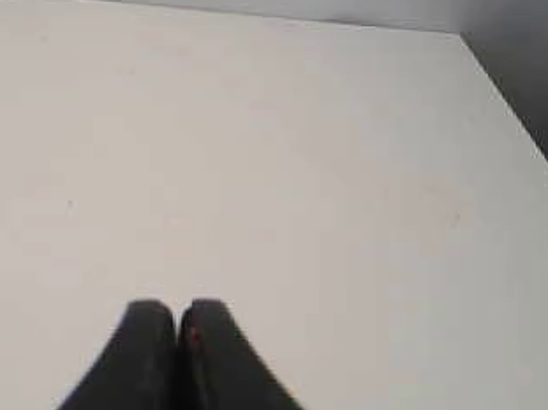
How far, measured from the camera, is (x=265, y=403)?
0.290 feet

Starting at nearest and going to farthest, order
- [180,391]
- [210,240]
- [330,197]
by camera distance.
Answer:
[180,391] < [210,240] < [330,197]

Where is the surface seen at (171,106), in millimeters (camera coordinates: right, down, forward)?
(-67, -65, 565)

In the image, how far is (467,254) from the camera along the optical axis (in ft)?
1.585

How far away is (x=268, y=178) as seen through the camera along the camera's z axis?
51.2 cm

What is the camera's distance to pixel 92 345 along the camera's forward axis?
0.373 meters

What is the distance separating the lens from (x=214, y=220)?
46.7 centimetres

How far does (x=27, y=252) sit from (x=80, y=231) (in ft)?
0.104

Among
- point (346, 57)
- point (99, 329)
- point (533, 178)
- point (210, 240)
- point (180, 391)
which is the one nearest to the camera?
point (180, 391)

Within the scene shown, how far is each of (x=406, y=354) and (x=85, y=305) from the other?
147 mm

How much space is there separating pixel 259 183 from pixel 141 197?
0.238ft

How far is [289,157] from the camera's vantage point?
537 millimetres

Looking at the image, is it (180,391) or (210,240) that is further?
(210,240)

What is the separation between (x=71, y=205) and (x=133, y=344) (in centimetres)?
36.6

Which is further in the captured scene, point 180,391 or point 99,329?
point 99,329

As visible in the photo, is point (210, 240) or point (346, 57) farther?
point (346, 57)

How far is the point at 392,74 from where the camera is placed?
0.664m

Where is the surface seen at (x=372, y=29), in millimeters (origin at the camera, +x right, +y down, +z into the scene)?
(82, -147, 736)

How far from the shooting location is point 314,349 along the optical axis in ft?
1.305

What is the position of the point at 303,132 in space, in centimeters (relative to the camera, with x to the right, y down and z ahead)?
(1.9, -4.7, 56.6)

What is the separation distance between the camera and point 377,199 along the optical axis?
51.3 centimetres

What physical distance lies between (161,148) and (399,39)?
0.283m

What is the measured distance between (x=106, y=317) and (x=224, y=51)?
1.033 feet
